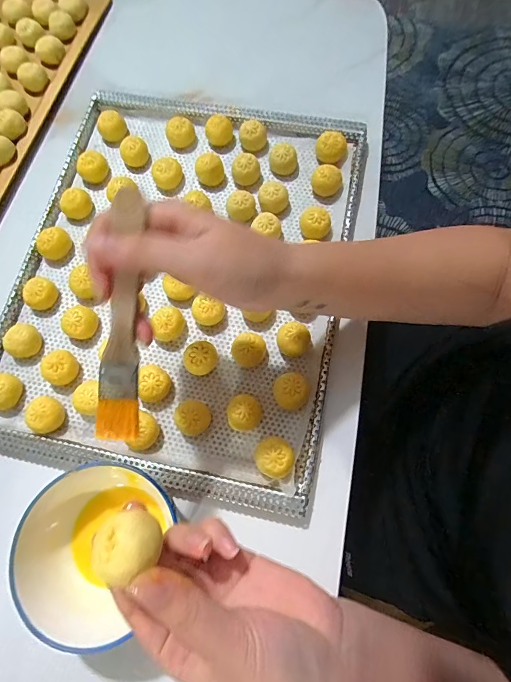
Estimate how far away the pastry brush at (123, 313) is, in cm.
20.5
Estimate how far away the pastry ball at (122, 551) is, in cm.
16.1
